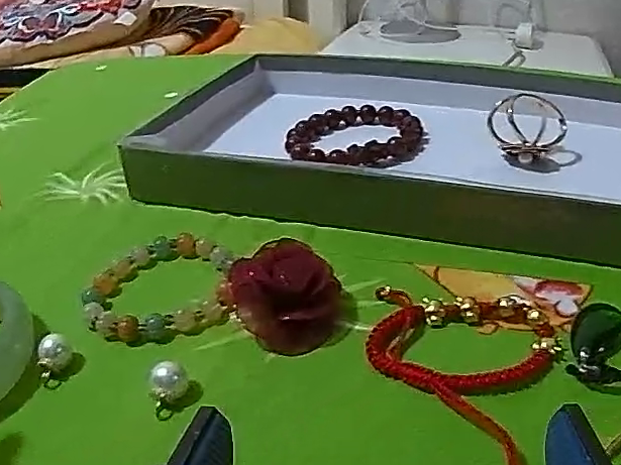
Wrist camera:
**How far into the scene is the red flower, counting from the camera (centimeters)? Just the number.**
22.0

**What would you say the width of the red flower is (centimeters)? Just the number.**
3.9

